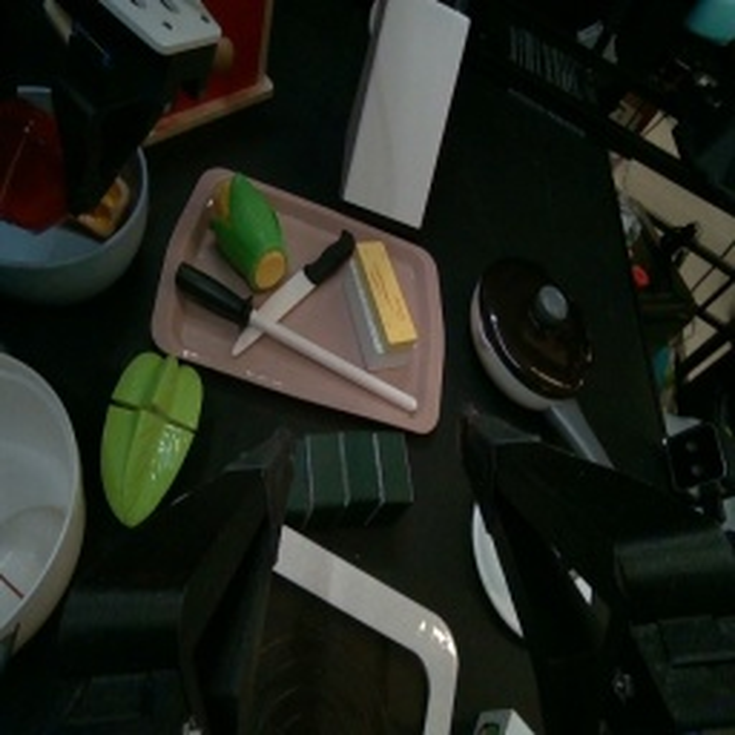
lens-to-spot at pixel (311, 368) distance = 369 mm
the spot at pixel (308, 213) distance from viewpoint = 437 mm
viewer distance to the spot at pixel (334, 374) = 373 mm
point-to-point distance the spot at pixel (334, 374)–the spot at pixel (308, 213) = 137 mm
